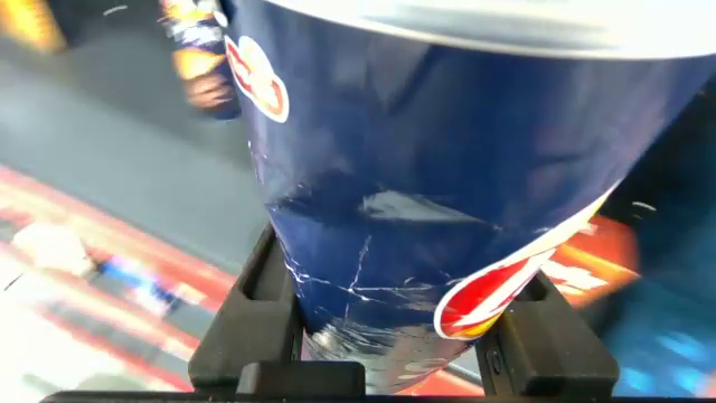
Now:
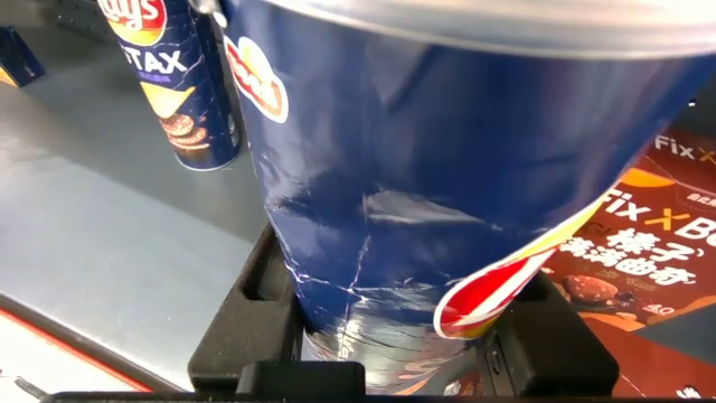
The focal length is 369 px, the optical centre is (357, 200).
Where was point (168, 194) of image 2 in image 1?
[187, 137]
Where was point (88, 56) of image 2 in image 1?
[110, 32]
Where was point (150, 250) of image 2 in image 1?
[177, 173]
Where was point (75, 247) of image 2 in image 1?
[119, 169]
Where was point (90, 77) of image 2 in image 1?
[113, 48]
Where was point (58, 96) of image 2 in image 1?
[88, 61]
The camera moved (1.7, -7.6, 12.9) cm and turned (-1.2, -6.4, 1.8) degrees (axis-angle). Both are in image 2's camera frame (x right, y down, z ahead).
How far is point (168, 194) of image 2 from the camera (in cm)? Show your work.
In image 1: (187, 137)
Lens distortion: small
With the camera's turn undone = (187, 137) rotated by (1.2, 6.4, -1.8) degrees = (232, 136)
Parallax in x = 232 - 168 = 64 px
Pixels from centre = 232 - 357 = -125 px
Depth = (focal length * move right - pixels from centre * move ahead) / parallax = (369 * 1.7 - (-125) * 12.9) / 64 = (627.3 - (-1612.5)) / 64 = 2239.8 / 64 = 35.0 cm
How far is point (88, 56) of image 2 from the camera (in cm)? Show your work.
In image 1: (110, 32)
Lens distortion: small
With the camera's turn undone = (110, 32) rotated by (1.2, 6.4, -1.8) degrees = (159, 41)
Parallax in x = 159 - 88 = 71 px
Pixels from centre = 159 - 357 = -198 px
Depth = (focal length * move right - pixels from centre * move ahead) / parallax = (369 * 1.7 - (-198) * 12.9) / 71 = (627.3 - (-2554.2)) / 71 = 3181.5 / 71 = 44.8 cm
